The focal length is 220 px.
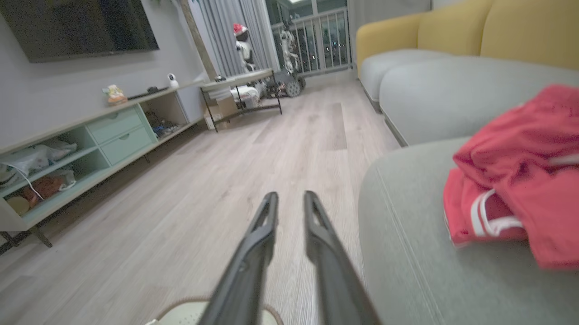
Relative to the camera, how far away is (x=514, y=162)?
23.6 centimetres

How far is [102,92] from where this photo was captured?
1784 mm

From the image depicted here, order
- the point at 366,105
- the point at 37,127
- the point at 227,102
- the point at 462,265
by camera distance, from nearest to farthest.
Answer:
the point at 462,265
the point at 37,127
the point at 366,105
the point at 227,102

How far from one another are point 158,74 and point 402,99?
2388 mm

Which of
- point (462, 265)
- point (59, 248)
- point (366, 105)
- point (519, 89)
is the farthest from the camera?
point (366, 105)

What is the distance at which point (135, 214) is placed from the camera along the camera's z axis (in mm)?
1225

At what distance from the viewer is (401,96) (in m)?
1.106

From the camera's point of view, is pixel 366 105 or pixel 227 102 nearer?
pixel 366 105

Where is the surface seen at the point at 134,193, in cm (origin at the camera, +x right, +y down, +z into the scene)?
(-102.6, 20.2, 148.9)

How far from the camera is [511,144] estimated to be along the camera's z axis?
0.240 metres

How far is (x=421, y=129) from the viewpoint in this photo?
33.15 inches

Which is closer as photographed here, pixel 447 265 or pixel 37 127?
pixel 447 265

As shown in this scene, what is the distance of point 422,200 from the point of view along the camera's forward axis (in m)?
0.345

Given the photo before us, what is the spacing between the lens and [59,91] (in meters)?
1.496

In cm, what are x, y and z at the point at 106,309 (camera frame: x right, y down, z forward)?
(-59.4, 47.8, 71.5)

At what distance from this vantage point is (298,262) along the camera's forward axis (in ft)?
2.370

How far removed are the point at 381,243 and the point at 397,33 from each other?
280.4 cm

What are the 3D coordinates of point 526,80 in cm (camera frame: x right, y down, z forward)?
(77.3, -27.0, 71.2)

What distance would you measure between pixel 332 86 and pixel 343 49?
864 mm

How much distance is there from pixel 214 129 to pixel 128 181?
3.357 ft

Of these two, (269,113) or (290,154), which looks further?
(269,113)

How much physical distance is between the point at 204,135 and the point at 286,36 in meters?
1.837

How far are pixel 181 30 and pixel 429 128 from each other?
10.064ft
